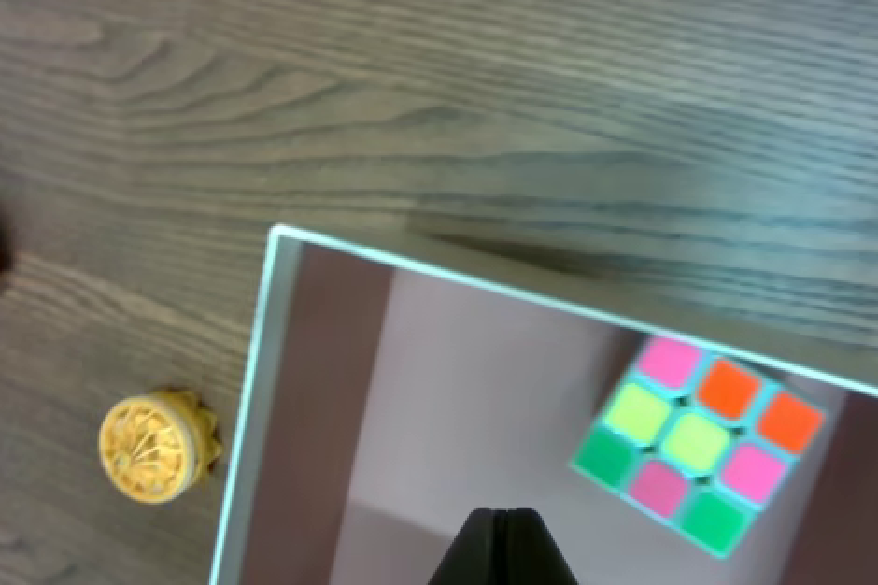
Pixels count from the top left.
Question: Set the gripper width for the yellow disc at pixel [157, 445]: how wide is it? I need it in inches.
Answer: 2.1 inches

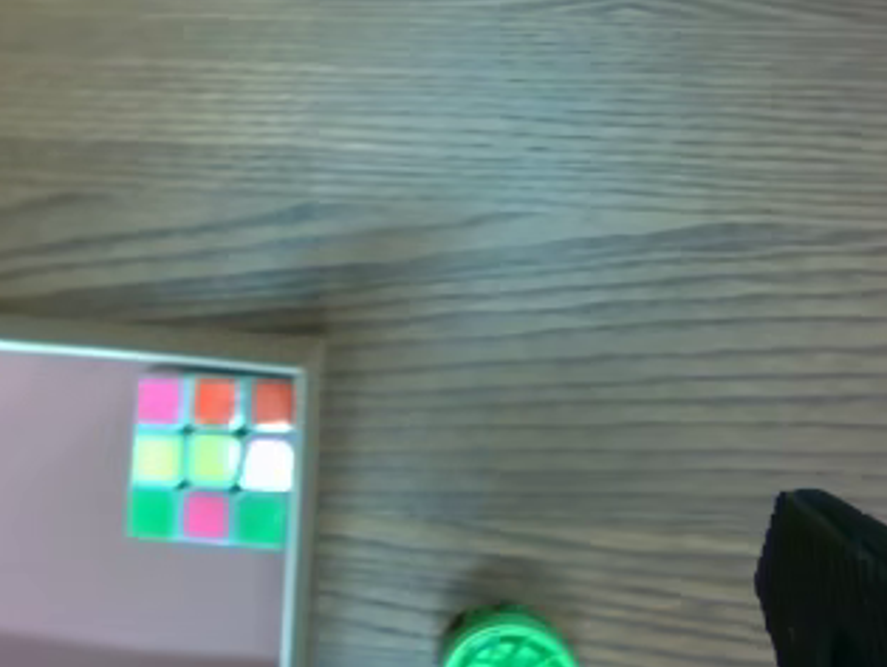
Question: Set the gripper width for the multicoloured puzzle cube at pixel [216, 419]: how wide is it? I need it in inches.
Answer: 2.1 inches

